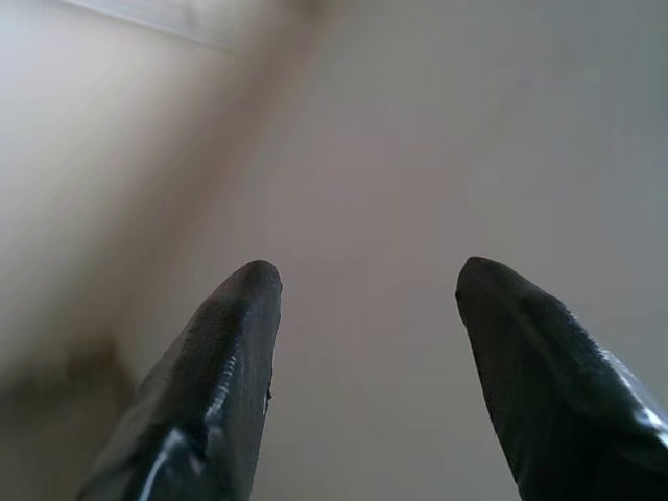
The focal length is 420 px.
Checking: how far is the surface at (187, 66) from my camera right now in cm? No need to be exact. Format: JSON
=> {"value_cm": 37}
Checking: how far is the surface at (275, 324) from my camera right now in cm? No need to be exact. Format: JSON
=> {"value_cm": 10}
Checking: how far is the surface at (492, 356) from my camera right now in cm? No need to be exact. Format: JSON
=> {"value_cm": 8}
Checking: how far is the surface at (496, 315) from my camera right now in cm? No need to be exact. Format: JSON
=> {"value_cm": 8}
